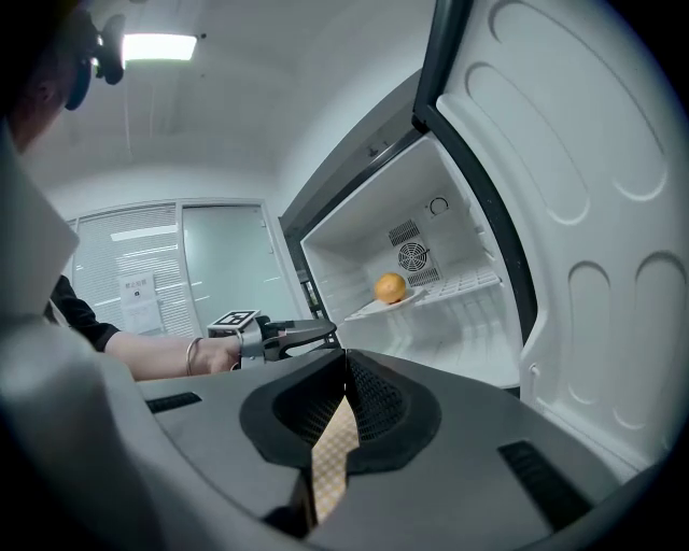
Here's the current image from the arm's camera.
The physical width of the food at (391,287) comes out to 6.6 centimetres.
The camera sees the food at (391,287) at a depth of 33.6 centimetres.
